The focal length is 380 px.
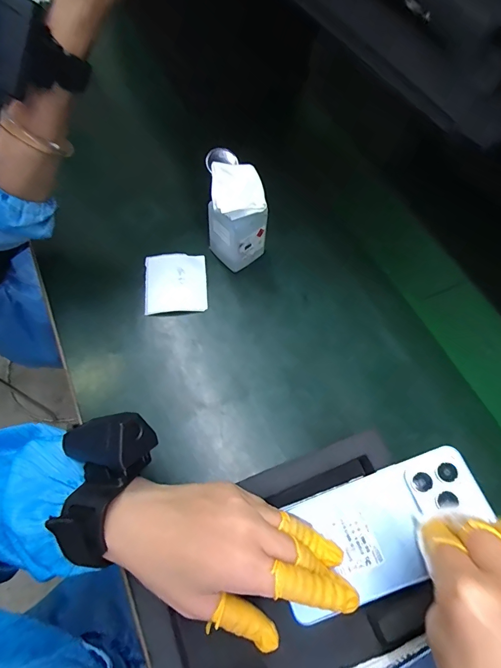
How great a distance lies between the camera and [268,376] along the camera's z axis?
1.348ft

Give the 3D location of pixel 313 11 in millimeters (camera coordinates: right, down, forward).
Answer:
(45, -234, 272)

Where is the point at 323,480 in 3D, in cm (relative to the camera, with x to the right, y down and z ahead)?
(6.0, 12.0, 30.8)

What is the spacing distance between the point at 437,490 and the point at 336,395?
0.142m

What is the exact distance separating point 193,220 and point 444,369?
0.399 metres

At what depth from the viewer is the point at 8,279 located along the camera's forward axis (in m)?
0.567

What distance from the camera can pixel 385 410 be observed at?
0.406 meters

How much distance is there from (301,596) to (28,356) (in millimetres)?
692

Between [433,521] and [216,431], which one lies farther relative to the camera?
[216,431]

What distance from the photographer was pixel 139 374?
39.8cm

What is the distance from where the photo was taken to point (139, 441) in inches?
10.04

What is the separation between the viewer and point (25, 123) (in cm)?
33.6

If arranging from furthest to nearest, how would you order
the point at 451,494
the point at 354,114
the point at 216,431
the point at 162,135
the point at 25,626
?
1. the point at 354,114
2. the point at 162,135
3. the point at 216,431
4. the point at 451,494
5. the point at 25,626

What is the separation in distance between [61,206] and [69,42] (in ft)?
0.510

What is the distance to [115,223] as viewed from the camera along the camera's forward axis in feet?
1.590

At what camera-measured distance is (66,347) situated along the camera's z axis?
1.419 ft

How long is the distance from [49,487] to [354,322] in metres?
0.335

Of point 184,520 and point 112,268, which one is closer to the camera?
point 184,520

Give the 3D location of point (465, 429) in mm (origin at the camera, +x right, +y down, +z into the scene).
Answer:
(223, 99, 391)

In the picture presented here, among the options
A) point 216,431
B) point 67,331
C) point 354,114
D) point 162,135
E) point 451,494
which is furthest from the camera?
point 354,114

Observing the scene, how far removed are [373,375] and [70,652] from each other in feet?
1.158

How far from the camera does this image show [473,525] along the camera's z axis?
222mm

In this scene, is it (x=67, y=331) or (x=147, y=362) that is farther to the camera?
(x=67, y=331)
